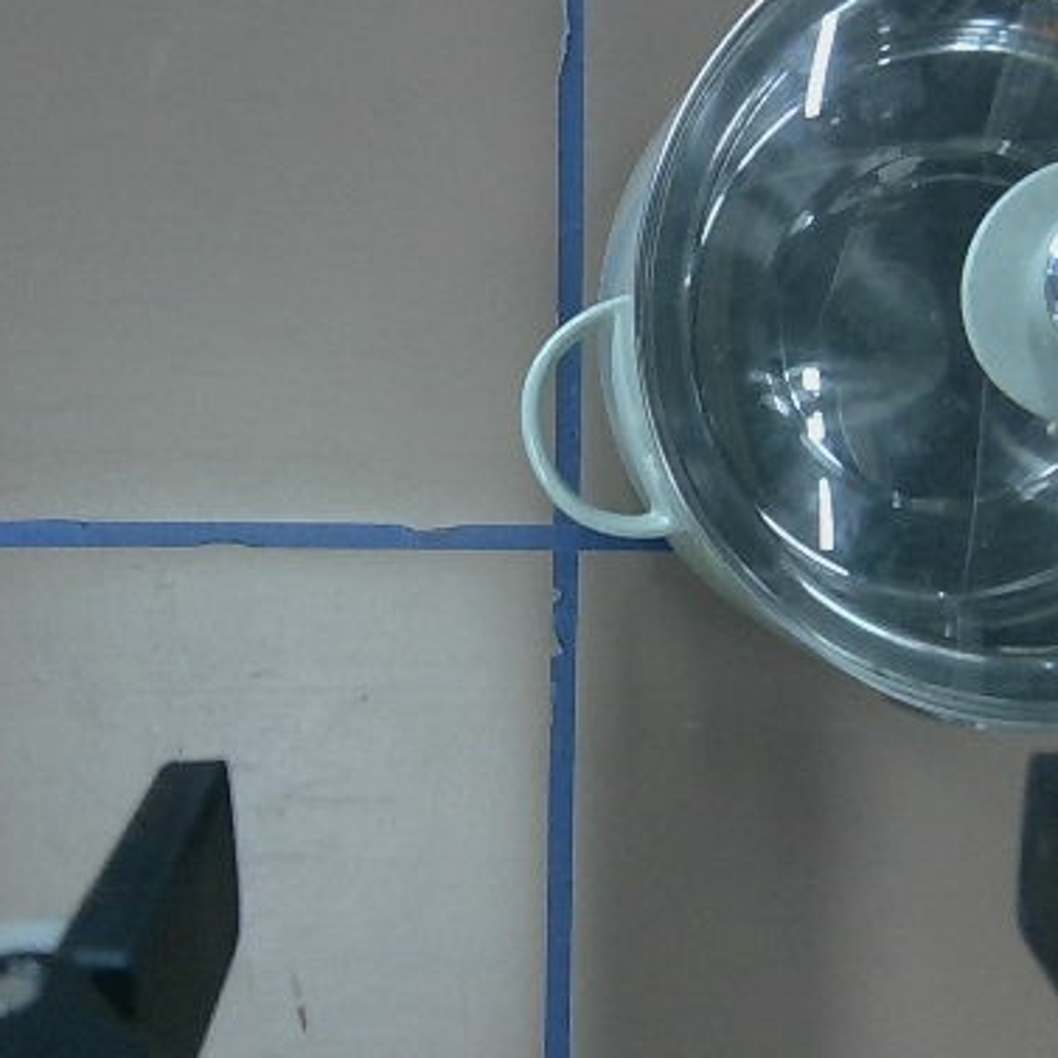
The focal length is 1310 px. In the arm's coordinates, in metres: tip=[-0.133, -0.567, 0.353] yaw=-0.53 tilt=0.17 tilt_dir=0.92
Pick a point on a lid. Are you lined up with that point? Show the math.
Lid: at (1022, 298)
Spot straight below the gripper: (564, 538)
Error right in the image ≈ 0.111 m
Error up in the image ≈ 0.073 m
Image right, in the arm's axes = (cos(yaw), sin(yaw)) = (cos(-0.53), sin(-0.53)) = (0.863, -0.506)
Image up, in the arm's axes = (-sin(yaw), cos(yaw)) = (0.506, 0.863)
Move = error right × image right + error up × image up = 0.111 × (0.863, -0.506) + 0.073 × (0.506, 0.863) = (0.133, 0.007) m
New position = tip + move = (-0.133, -0.567) + (0.133, 0.007) = (0.000, -0.560) m
Length of the move = √(0.133² + 0.007²) = 0.133 m
Lined up (within 0.02 m)? 0.133 ≥ 0.02, so no
